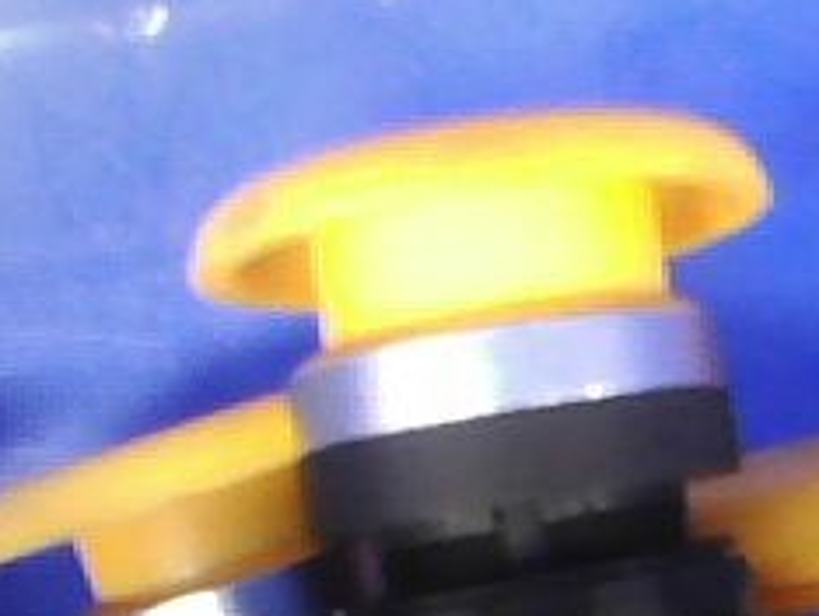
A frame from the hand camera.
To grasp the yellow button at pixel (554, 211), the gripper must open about 1.2 cm.
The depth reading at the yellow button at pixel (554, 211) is 10.5 cm.
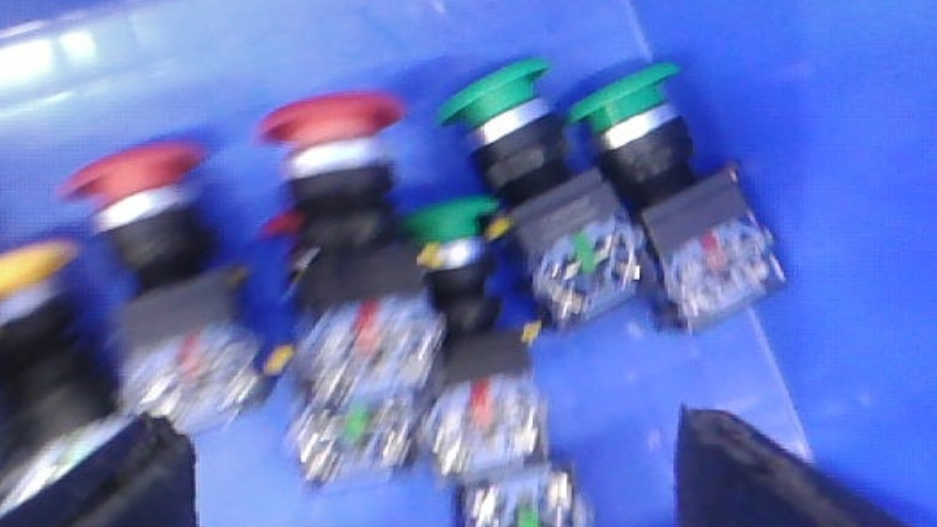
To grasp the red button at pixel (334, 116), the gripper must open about 1.1 cm.
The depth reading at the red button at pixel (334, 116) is 21.8 cm.
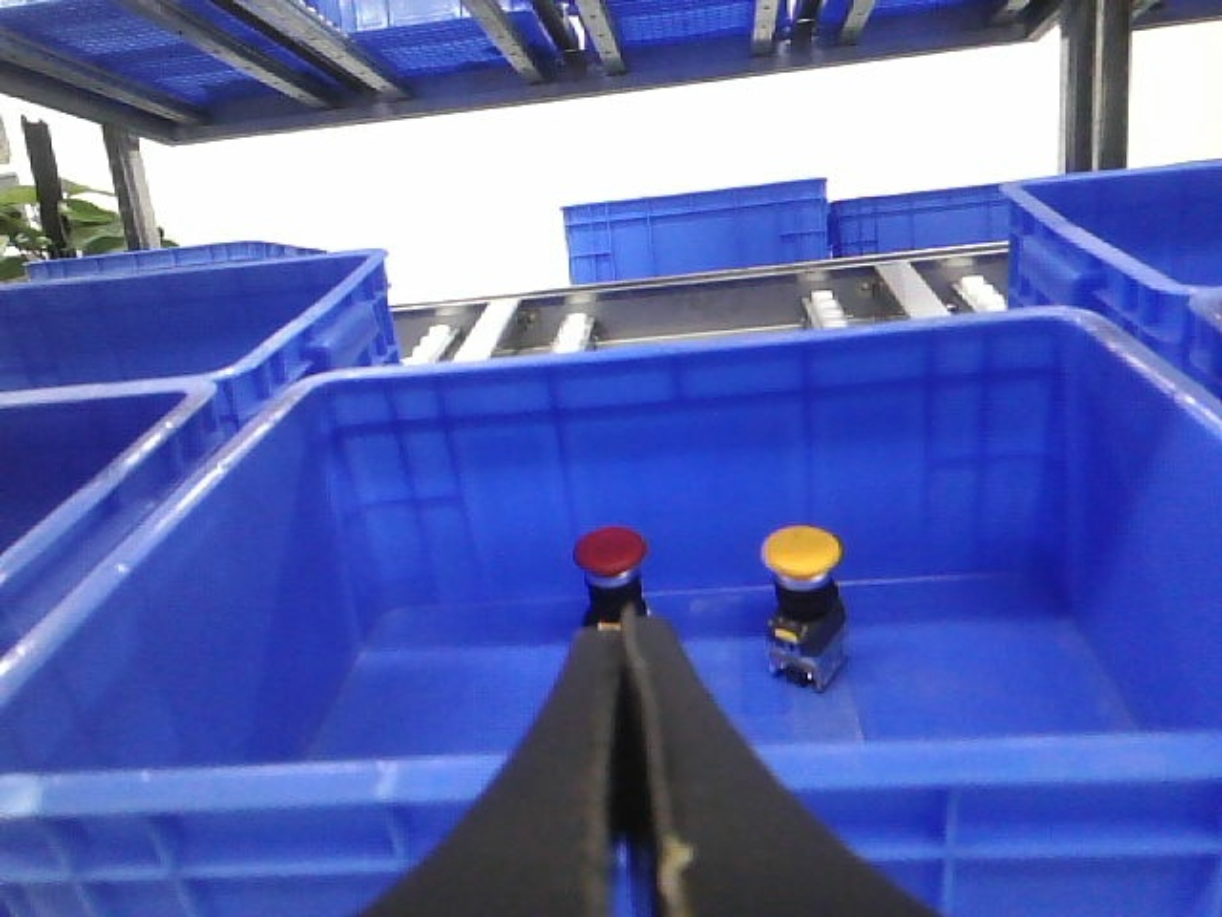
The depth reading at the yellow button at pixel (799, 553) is 46.6 cm.
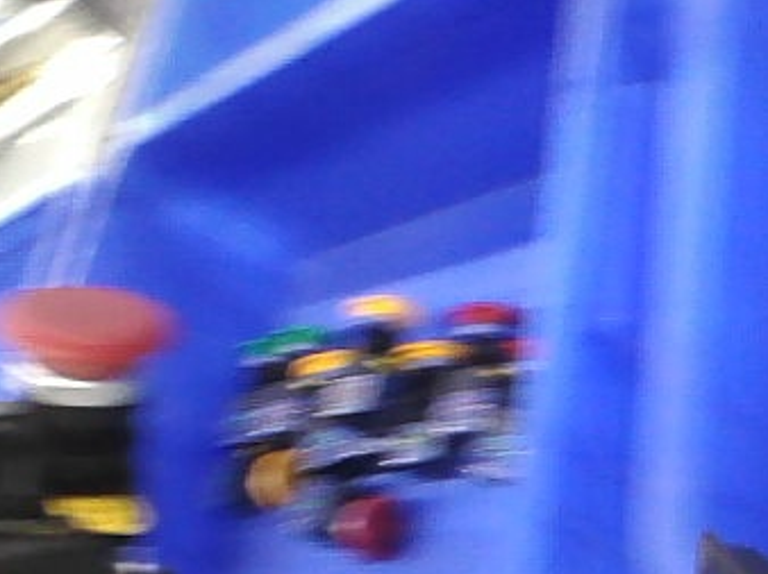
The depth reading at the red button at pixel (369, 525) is 61.0 cm.
